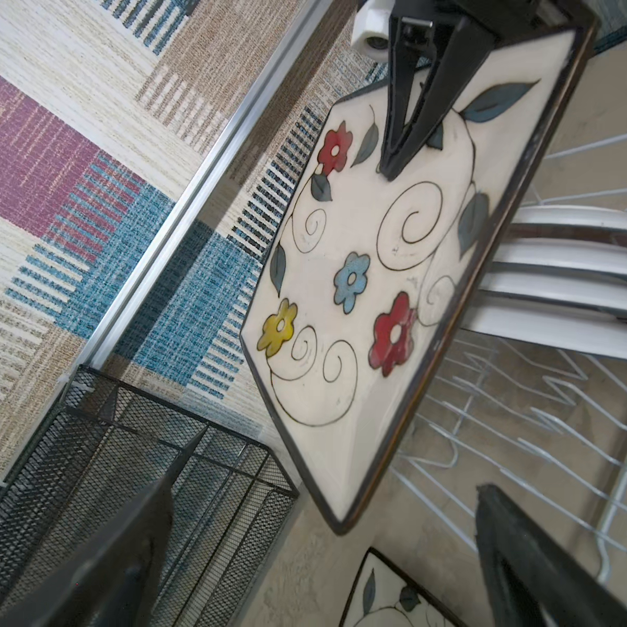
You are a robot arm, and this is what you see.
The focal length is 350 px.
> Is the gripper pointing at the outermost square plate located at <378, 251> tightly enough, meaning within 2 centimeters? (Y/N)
N
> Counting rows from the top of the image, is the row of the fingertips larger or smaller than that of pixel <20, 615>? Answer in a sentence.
The row number is smaller for the fingertips.
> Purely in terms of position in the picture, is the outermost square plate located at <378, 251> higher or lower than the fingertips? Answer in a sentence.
In the picture, the outermost square plate located at <378, 251> appears higher than the fingertips.
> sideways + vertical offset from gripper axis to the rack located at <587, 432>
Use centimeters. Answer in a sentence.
The in-plane displacement from the gripper axis to the rack located at <587, 432> amounts to 23.8 centimeters to the right and 14.6 centimeters down.
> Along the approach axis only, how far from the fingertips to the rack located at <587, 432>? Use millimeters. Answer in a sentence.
In the gripper's forward direction, the gap from the tips to the rack located at <587, 432> measures 164 millimeters.
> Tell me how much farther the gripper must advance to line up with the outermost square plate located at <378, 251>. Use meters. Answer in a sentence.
Projected onto the approach axis, the distance from the fingertips to the outermost square plate located at <378, 251> comes to 0.126 meters.
